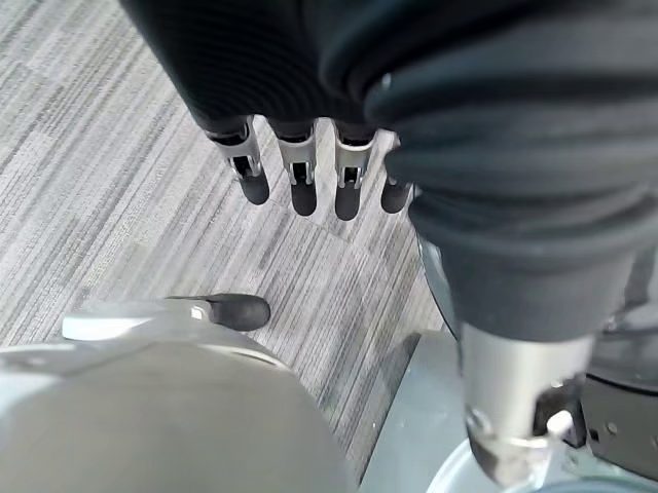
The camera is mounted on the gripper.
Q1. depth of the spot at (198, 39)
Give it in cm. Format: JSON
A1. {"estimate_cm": 6.3}

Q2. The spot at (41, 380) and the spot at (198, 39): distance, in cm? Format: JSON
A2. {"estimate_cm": 13.7}

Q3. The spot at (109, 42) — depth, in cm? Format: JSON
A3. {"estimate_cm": 59.9}

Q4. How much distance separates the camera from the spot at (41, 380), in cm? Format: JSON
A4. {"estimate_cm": 12.3}

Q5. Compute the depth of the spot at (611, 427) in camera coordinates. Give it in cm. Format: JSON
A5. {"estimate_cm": 24.6}

